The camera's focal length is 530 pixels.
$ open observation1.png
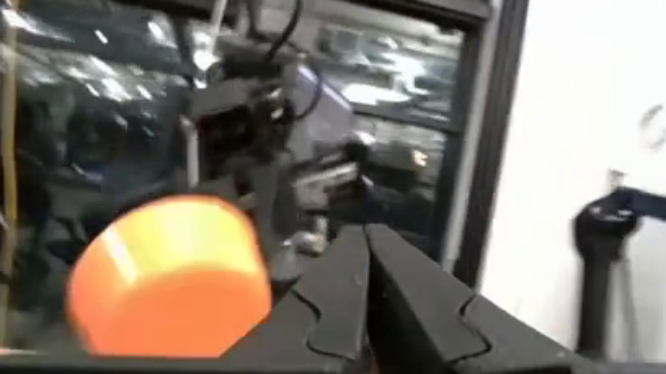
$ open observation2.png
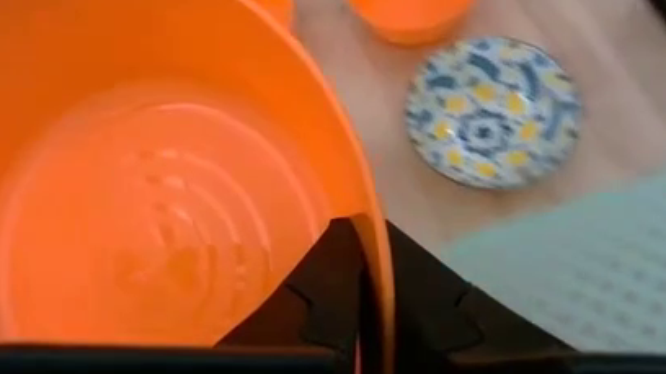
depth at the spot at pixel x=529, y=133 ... 0.42 m
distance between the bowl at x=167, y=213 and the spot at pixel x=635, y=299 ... 0.24 m
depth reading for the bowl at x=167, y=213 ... 0.14 m
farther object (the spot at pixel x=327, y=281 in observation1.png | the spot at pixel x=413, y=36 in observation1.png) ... the spot at pixel x=413, y=36 in observation1.png
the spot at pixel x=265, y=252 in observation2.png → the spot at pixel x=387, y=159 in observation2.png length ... 0.33 m
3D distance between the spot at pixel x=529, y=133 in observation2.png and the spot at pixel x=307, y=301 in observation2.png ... 0.39 m
